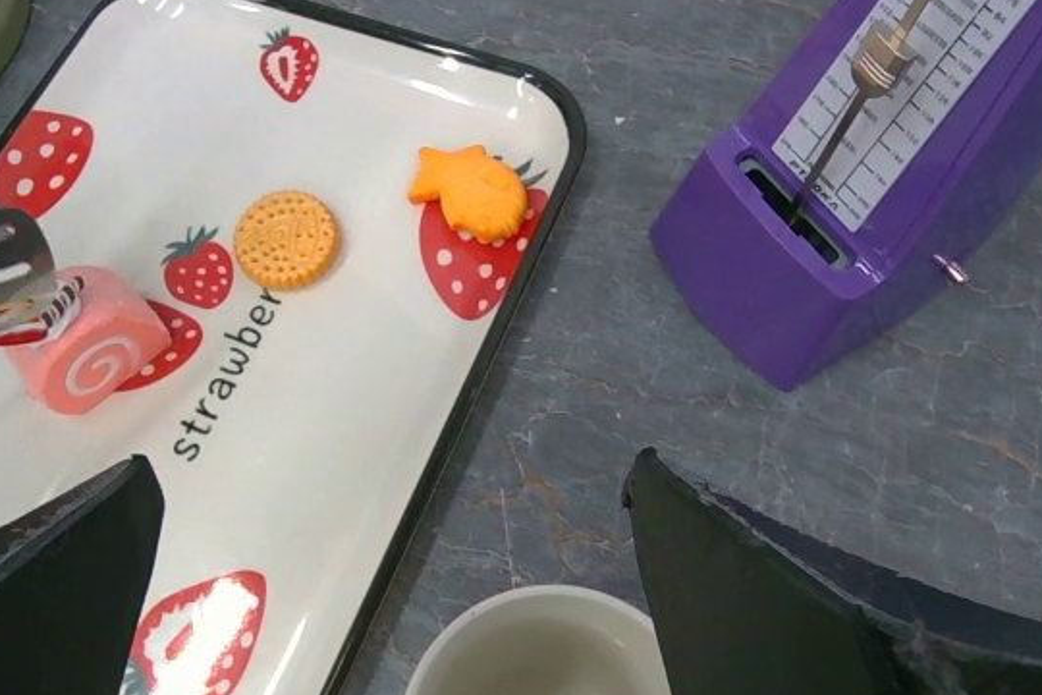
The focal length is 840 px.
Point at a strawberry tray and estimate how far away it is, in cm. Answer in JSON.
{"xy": [226, 93], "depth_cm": 41.9}
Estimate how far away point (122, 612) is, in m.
0.129
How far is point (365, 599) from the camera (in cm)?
30.9
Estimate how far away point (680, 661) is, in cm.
12.3
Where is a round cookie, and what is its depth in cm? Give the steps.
Pixel: (288, 238)
Endpoints: (234, 240), (338, 240)
Size in the image = 338 - 234 = 104 px
Physical size ≈ 4.8 cm
Distance from the camera = focal length · physical size / size in the image = 840 · 4.8 / 104 = 38.8 cm
